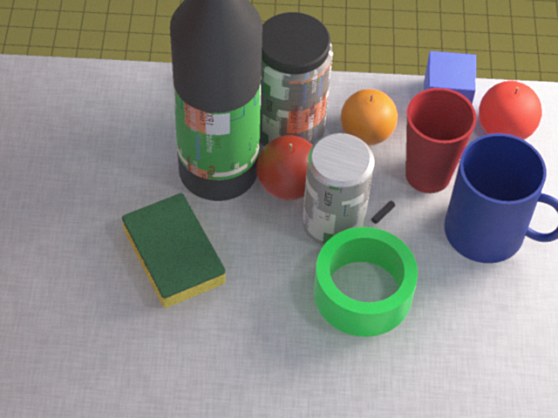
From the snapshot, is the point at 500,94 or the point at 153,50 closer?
the point at 500,94

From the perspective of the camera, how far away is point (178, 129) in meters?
1.291

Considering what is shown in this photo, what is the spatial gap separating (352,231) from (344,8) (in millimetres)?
1555

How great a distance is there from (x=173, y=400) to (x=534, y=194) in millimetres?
409

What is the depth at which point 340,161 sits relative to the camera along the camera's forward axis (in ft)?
4.067

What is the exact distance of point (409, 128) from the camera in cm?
129.4

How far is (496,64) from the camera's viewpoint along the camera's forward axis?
8.817 ft

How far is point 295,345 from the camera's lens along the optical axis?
49.68 inches

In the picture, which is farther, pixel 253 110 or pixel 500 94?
pixel 500 94

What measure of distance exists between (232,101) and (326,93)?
0.507 ft

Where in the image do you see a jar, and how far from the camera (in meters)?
[294,77], 1.281 meters

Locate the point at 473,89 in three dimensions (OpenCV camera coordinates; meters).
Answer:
(0.216, -0.133, 1.387)

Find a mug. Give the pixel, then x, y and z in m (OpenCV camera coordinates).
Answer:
(500, 179), at (0.237, -0.031, 1.335)

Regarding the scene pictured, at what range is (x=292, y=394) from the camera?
1.232 m

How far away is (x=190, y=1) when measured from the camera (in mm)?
1152

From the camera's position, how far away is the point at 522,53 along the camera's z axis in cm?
270.7

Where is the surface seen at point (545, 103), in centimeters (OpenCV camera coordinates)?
(30.8, -12.2, 144.6)

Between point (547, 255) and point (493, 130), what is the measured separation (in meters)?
0.153

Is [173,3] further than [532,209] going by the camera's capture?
Yes
